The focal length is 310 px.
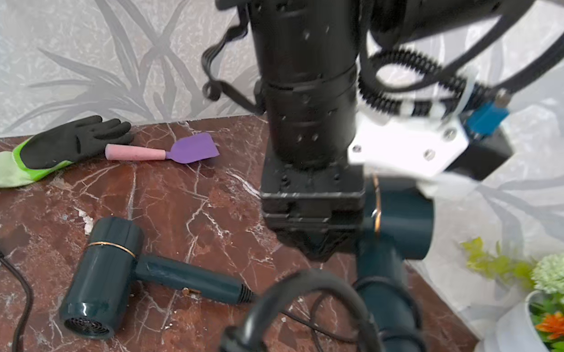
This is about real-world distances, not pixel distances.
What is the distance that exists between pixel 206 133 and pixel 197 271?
11.92 inches

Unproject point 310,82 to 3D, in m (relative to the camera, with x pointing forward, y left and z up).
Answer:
(0.171, -0.013, 0.046)

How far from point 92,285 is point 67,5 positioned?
0.455 meters

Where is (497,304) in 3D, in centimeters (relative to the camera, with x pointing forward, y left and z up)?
(49.5, -29.9, -17.3)

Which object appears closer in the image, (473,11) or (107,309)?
(473,11)

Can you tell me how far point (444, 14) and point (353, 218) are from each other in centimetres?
11.3

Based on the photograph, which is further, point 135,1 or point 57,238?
point 135,1

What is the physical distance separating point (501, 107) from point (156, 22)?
57.7cm

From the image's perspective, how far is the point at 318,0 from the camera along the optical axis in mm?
146

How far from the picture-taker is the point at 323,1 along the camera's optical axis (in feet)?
0.483

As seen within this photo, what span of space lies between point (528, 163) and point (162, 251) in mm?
491

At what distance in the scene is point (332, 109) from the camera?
0.605ft

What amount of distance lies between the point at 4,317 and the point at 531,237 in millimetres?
651

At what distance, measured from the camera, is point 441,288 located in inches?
21.67

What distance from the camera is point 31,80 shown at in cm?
49.9

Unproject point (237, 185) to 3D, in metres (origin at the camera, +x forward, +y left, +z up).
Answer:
(0.555, 0.086, -0.017)

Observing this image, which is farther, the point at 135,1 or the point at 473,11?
the point at 135,1

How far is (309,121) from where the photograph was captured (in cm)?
18.7

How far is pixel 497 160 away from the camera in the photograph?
214 mm

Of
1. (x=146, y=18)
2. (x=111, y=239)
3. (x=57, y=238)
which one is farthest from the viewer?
(x=146, y=18)

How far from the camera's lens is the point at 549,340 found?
1.199ft

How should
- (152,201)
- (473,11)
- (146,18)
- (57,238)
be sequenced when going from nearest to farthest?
(473,11), (57,238), (152,201), (146,18)

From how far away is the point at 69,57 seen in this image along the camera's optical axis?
0.517 metres
